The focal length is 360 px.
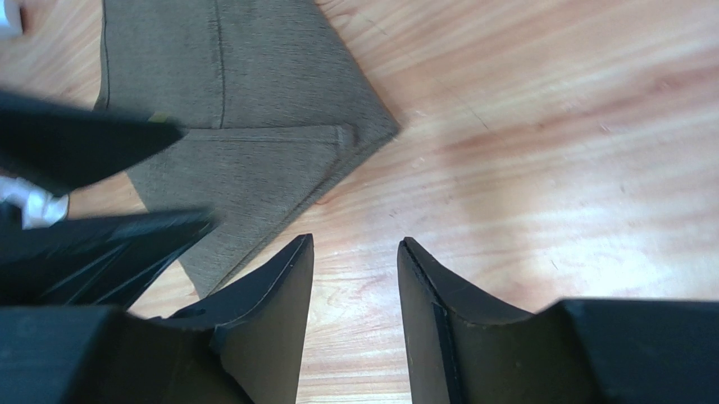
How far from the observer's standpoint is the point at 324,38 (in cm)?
24.4

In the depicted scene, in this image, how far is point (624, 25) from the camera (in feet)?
0.575

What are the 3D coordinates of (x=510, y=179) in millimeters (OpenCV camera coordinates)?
(89, -12, 206)

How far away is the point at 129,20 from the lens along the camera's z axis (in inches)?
12.78

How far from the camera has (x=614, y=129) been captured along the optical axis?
18.2 cm

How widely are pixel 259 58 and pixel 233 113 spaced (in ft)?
0.157

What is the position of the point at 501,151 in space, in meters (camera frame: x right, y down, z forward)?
(0.084, -0.028, 0.206)

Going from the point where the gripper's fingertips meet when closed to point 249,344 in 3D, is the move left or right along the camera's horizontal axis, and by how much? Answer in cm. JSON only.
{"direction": "left", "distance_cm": 1.9}

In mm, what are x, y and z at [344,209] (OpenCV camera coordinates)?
(-8, 6, 256)

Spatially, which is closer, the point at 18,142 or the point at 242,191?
the point at 18,142

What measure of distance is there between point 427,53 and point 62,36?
398mm

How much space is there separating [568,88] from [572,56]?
16mm

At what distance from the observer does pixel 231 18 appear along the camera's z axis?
10.94 inches

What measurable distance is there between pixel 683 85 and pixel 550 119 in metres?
0.056

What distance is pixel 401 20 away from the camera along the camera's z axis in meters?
0.222

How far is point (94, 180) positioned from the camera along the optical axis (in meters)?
0.192

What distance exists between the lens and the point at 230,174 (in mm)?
291

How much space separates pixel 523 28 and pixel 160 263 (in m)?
0.217

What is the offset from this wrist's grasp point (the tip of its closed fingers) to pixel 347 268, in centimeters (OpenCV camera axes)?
(-0.4, 3.2, 11.1)

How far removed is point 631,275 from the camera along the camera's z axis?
0.610ft

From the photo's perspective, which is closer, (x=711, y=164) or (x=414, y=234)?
(x=711, y=164)

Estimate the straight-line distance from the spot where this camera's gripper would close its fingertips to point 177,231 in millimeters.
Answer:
74

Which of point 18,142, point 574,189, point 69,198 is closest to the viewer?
point 18,142

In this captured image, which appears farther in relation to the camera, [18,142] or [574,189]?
[574,189]

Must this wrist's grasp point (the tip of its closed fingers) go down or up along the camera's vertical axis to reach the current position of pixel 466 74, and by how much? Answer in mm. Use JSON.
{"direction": "up", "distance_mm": 91}

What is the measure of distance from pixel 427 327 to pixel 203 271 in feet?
0.920

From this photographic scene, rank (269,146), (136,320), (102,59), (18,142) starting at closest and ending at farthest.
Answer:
(136,320)
(18,142)
(269,146)
(102,59)
